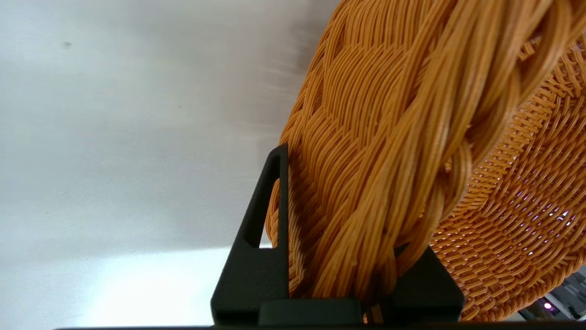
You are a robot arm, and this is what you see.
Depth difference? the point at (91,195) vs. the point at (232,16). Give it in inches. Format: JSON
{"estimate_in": 0.9}
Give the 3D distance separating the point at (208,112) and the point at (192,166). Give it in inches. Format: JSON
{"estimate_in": 1.4}
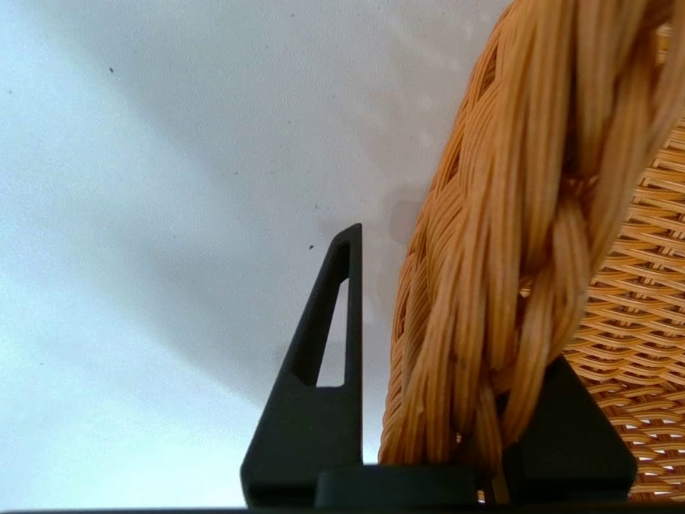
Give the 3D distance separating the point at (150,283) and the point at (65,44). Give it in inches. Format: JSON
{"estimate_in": 2.7}
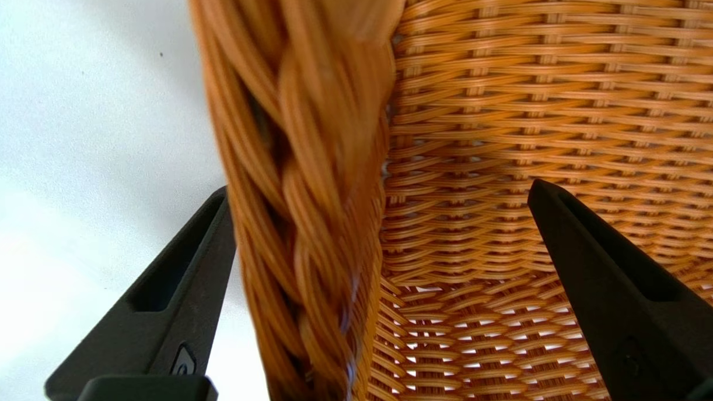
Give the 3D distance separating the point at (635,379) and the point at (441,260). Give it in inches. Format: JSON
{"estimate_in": 3.5}
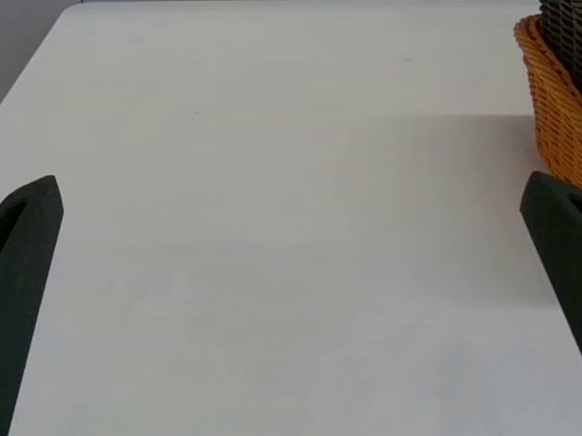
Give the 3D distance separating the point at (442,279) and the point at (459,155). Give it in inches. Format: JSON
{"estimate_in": 5.4}
